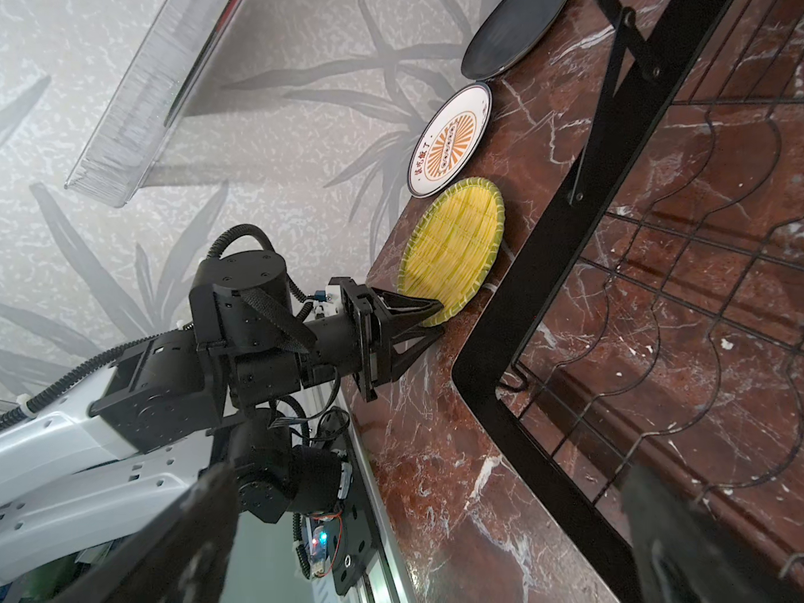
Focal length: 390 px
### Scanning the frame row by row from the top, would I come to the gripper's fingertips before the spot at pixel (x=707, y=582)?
yes

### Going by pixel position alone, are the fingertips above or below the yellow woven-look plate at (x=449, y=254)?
below

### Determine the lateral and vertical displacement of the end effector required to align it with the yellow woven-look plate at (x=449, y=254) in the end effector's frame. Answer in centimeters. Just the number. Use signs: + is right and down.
(+2.3, +11.6)

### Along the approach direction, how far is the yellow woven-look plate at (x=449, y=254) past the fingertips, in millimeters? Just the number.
361

